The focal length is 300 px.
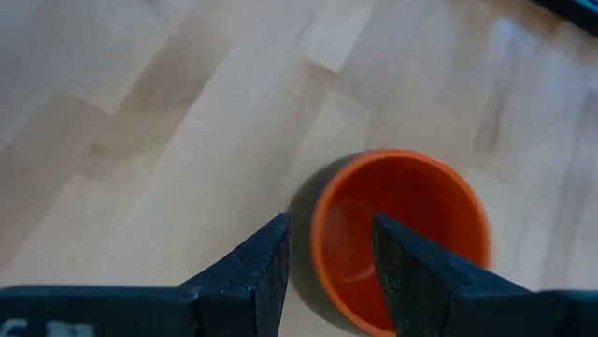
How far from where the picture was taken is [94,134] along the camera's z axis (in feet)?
0.74

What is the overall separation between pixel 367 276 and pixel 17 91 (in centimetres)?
29.8

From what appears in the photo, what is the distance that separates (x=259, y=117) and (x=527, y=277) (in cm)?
26.5

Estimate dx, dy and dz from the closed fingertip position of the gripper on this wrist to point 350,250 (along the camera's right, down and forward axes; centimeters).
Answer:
(2.8, 4.2, 12.6)

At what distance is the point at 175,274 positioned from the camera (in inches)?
8.45

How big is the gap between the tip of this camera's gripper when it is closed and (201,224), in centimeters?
14.4

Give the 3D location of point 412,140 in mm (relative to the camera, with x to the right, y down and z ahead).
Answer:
(98, -27, 266)

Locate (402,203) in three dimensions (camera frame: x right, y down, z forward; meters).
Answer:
(0.075, 0.024, 0.227)

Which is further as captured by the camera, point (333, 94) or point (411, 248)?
point (333, 94)

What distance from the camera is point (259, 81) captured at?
0.26 m

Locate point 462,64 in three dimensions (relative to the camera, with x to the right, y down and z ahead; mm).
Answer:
(156, -104, 291)

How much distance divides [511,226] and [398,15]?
0.22m

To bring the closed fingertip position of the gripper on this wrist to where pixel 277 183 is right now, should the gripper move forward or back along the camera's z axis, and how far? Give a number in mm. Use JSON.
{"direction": "forward", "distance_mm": 130}

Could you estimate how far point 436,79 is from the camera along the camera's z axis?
283 millimetres

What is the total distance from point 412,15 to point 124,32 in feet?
0.86

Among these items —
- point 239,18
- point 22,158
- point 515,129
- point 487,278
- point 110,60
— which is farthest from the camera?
point 515,129

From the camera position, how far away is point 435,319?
6.4cm

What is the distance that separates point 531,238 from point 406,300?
0.26 meters

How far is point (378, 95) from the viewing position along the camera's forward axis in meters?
0.27

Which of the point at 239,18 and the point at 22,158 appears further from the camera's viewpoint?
the point at 239,18

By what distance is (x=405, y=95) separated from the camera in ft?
0.90

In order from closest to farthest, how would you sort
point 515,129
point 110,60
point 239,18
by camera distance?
point 110,60 → point 239,18 → point 515,129

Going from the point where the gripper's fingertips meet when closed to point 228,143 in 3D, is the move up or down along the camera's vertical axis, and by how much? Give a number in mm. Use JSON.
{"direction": "up", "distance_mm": 41}

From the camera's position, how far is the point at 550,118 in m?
0.29

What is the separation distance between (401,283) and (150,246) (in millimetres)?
193

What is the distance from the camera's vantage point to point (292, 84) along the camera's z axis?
0.26 meters

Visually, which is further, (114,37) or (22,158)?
(114,37)
